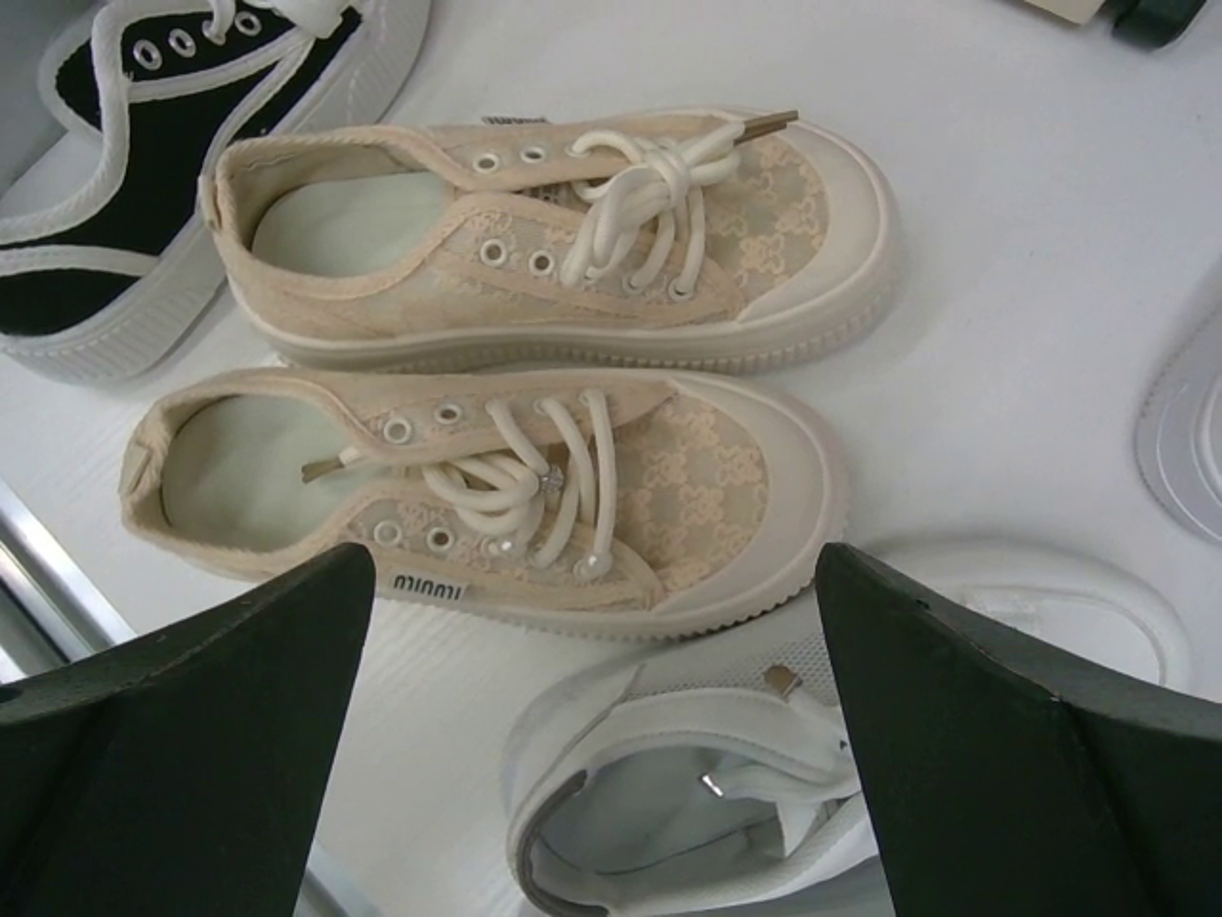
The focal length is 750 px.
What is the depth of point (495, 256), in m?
0.234
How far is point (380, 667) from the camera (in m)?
0.291
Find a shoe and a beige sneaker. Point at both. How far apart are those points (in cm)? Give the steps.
Shoe: at (149, 85), depth ≈ 24.9 cm
Beige sneaker: at (638, 505), depth ≈ 24.5 cm
Offset across the image ≈ 21.7 cm
Depth offset = 24.9 - 24.5 = 0.4 cm
Total distance = √(offset across the image² + depth offset²) = √(21.7² + 0.4²) = 21.7 cm
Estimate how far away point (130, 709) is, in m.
0.074
